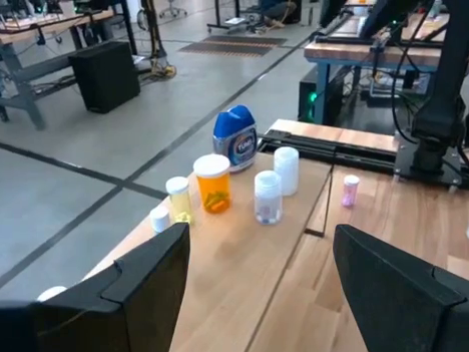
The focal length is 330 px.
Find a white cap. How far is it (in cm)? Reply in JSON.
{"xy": [210, 165], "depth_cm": 40.4}
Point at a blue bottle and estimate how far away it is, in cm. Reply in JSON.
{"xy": [235, 126], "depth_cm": 46.3}
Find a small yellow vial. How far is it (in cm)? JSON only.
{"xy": [177, 185], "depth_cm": 38.5}
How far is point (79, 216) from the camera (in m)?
1.973
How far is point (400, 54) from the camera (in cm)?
149.4
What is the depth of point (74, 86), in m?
3.875
